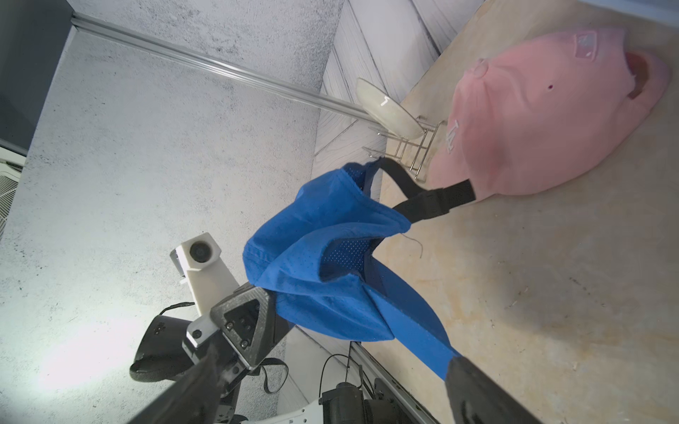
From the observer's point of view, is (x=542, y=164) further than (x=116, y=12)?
No

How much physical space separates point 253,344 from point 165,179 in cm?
63.1

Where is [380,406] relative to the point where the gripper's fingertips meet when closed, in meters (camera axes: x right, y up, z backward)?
(0.086, -0.268, -0.354)

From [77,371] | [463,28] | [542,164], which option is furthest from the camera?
[77,371]

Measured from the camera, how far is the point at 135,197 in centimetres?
63.3

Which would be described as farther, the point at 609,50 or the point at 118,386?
the point at 118,386

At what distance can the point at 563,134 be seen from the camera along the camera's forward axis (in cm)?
22.1

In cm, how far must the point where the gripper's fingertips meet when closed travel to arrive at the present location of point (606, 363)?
26.5

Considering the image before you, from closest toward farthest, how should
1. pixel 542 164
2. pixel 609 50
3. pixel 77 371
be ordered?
1. pixel 609 50
2. pixel 542 164
3. pixel 77 371

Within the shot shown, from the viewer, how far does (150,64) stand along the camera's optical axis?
674mm

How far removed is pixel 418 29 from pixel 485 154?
0.400 meters

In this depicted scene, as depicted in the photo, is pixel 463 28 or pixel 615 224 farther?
pixel 463 28

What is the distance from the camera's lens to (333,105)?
2.512ft

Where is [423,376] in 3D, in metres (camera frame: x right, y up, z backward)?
(0.156, -0.248, -0.419)

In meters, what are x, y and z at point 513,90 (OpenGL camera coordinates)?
(0.176, 0.124, -0.234)

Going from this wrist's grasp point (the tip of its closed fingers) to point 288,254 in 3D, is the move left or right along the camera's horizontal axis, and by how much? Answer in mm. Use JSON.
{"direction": "left", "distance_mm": 30}

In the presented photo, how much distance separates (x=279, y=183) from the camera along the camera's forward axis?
0.732 metres

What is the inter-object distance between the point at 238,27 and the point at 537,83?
0.663m

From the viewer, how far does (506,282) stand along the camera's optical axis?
301 millimetres

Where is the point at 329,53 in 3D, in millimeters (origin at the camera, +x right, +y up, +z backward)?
(-14, 423, -626)

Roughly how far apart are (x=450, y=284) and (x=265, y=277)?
1.085 ft

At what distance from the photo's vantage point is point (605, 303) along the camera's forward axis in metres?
0.210

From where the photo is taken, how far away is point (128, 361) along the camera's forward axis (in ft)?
1.948

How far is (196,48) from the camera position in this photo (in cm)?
67.5

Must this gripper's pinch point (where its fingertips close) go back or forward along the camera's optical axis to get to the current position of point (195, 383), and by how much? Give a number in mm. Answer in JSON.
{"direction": "back", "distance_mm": 17}

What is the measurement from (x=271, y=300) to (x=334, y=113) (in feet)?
2.311

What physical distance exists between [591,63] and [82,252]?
95.1 centimetres
